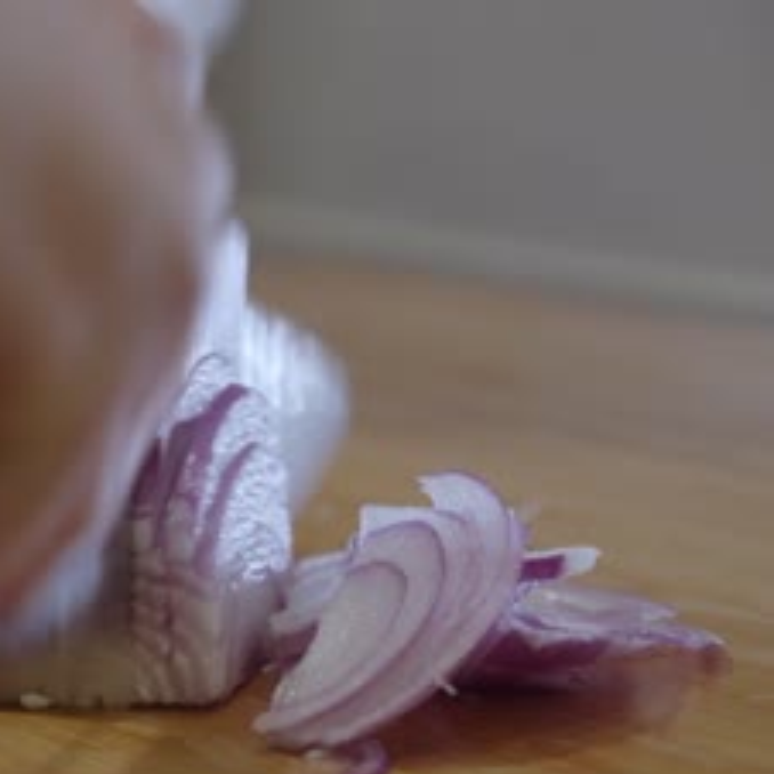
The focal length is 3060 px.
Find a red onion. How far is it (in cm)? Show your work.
Position in the image: (172, 535)
Edges: (39, 707), (320, 344)
Span in the image = sqrt((320 - 39)**2 + (707 - 344)**2) = 459 px
Actual span ~ 6.3 cm
Distance = focal length * actual span / span in the image = 3060 * 6.3 / 459 = 42.0 cm
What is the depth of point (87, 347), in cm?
28.8
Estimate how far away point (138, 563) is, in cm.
41.9
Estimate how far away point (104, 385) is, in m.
0.290
